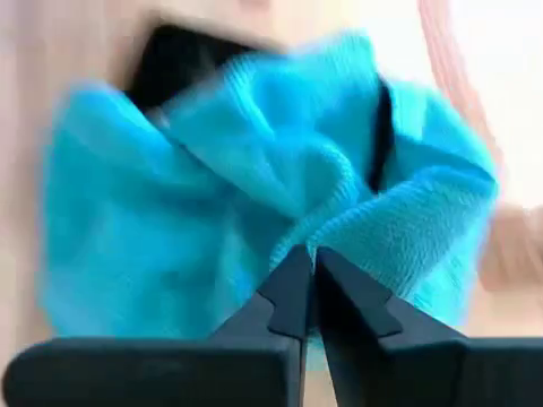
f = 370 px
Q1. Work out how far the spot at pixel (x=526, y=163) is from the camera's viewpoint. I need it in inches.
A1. approx. 8.1 inches

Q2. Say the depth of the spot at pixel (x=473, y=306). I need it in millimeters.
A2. approx. 184 millimeters

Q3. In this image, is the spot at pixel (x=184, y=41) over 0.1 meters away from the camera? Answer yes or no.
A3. yes

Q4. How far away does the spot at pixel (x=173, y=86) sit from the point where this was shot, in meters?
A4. approx. 0.191 meters

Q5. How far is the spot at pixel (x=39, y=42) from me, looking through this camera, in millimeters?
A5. approx. 188 millimeters

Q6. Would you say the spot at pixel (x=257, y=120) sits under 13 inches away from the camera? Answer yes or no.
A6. yes

